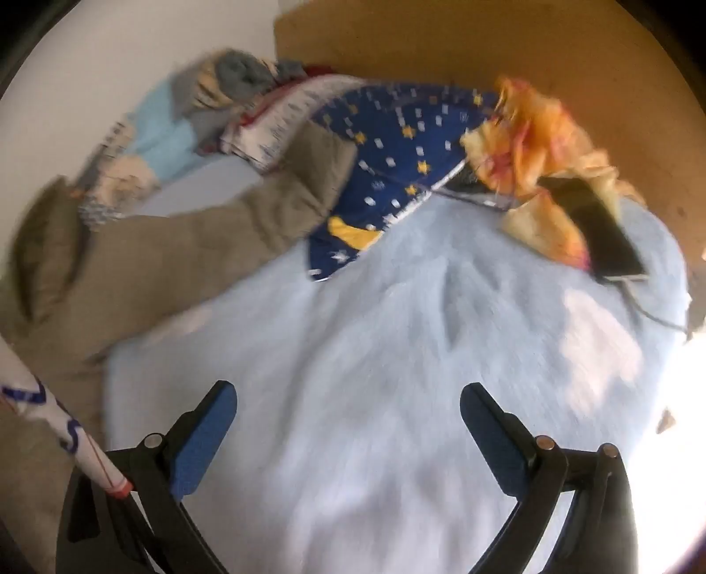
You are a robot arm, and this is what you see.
Q1. What's the range from the camera to point x=379, y=239 in inches?
A1. 11.5 in

Q2. From where this photo was taken, how far away is point x=223, y=358 in inches?
A2. 8.1 in

Q3. Camera distance of point x=181, y=192 in inches?
A3. 19.3 in

